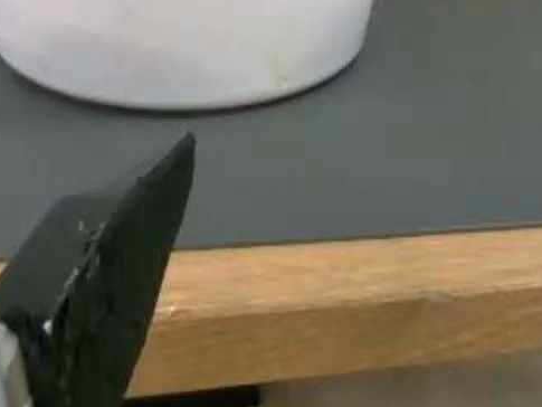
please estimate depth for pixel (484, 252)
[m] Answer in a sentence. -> The z-distance from the camera to pixel (484, 252) is 0.174m.
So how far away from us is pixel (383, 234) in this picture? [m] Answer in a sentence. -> The distance from the camera to pixel (383, 234) is 0.179m.
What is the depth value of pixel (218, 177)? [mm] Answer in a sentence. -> The camera is separated from pixel (218, 177) by 200mm.
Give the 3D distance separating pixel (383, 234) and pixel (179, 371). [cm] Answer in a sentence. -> Measured point to point, pixel (383, 234) and pixel (179, 371) are 7.1cm apart.
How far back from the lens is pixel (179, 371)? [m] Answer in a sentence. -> The range from the camera to pixel (179, 371) is 0.168m.
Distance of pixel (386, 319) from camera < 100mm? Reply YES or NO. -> NO
